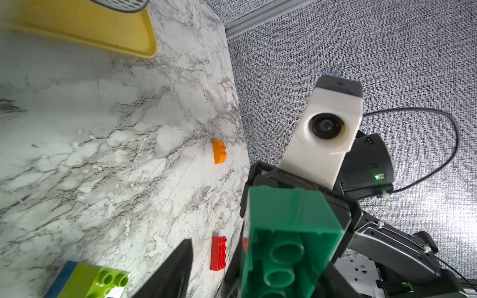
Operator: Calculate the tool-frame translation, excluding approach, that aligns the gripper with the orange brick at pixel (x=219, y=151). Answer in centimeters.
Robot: left 6.2 cm and down 10.5 cm
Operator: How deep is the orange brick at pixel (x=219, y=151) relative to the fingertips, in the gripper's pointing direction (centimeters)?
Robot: ~32.1 cm
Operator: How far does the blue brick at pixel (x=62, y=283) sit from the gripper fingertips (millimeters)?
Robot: ~182 mm
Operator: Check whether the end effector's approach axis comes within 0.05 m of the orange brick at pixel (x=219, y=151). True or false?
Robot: false
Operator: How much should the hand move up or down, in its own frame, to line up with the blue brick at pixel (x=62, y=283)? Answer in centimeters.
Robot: down 7.7 cm
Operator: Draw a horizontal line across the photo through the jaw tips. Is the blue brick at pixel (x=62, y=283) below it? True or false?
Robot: true
